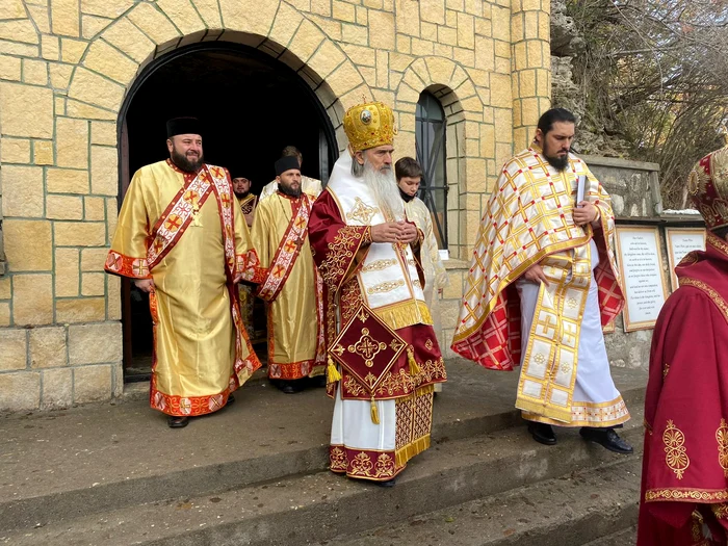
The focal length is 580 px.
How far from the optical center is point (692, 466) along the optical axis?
1633mm

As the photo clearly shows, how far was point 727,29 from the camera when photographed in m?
9.55

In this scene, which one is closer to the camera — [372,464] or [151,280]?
[372,464]

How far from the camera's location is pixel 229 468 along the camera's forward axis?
2961 millimetres

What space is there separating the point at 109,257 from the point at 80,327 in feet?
2.67

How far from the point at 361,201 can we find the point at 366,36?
9.46ft

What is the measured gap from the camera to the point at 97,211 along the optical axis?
4148 mm

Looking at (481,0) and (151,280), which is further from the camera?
(481,0)

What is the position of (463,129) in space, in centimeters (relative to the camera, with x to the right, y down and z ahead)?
(103, -149, 599)

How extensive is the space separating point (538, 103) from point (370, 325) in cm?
425

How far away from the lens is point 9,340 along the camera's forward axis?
3.84m

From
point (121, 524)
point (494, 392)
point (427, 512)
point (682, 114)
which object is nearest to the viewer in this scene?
point (121, 524)

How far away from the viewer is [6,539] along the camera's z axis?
96.4 inches

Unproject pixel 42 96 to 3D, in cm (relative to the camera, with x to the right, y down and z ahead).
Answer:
(-220, -121, 395)

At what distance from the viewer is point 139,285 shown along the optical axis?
11.9 feet

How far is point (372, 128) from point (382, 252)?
2.18 feet

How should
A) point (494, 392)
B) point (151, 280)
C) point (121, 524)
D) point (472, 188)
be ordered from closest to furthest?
point (121, 524), point (151, 280), point (494, 392), point (472, 188)

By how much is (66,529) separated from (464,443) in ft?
7.33

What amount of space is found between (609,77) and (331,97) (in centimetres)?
622

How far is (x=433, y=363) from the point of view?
3197 mm

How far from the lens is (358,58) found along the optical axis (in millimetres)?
5324

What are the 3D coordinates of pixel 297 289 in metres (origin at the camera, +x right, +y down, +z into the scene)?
(-0.54, 0.14, 4.75)

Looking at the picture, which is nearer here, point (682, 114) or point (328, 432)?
point (328, 432)
